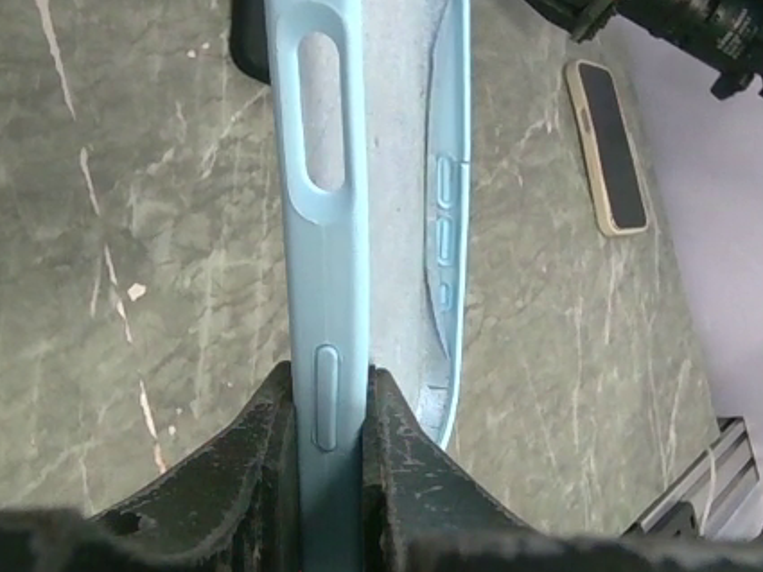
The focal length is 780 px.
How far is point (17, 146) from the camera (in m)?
0.300
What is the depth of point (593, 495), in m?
0.568
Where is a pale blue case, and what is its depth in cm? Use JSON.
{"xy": [338, 300], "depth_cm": 10.1}
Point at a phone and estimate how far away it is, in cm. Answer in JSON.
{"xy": [613, 174], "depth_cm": 66.5}
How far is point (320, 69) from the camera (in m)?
0.089
